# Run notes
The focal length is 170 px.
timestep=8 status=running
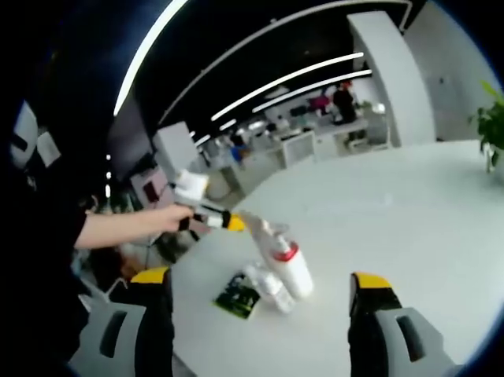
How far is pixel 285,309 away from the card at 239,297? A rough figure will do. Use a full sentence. As the crow flies, pixel 285,309 to the card at 239,297 is 13 centimetres.
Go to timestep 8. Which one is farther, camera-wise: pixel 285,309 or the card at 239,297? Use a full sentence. Out of pixel 285,309 and the card at 239,297, the one further from the camera is the card at 239,297.
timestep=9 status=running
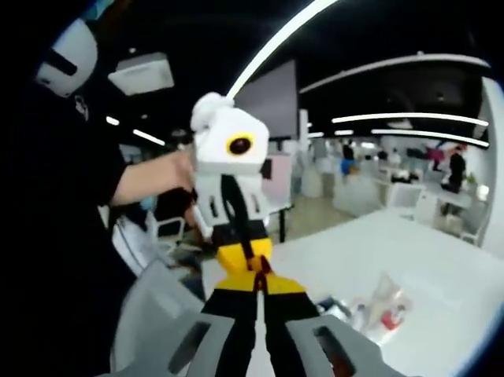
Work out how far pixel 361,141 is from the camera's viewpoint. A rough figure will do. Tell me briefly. The z-distance from the camera to pixel 361,141 is 423 centimetres.
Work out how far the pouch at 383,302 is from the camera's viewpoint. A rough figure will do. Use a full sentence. Seen from the camera, the pouch at 383,302 lies at a depth of 19 centimetres.
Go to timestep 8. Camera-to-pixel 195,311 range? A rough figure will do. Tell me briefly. Pixel 195,311 sits 33 centimetres from the camera.
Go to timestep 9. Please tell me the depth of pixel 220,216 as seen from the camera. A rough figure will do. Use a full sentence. The estimated depth of pixel 220,216 from the camera is 15 centimetres.
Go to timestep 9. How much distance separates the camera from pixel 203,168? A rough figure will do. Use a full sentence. The estimated depth of pixel 203,168 from the camera is 16 centimetres.
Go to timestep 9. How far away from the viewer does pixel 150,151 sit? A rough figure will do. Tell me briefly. The distance between the lens and pixel 150,151 is 399 centimetres.
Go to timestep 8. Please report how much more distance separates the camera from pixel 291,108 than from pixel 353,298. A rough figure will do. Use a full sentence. The depth gap between pixel 353,298 and the farther pixel 291,108 is 424 centimetres.
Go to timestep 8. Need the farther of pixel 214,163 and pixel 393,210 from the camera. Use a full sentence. Of pixel 214,163 and pixel 393,210, the camera is farther from pixel 214,163.
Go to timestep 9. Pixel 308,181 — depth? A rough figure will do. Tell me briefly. Measured from the camera, pixel 308,181 is 368 centimetres away.
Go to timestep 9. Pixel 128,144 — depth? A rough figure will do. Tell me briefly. The camera sees pixel 128,144 at a depth of 354 centimetres.
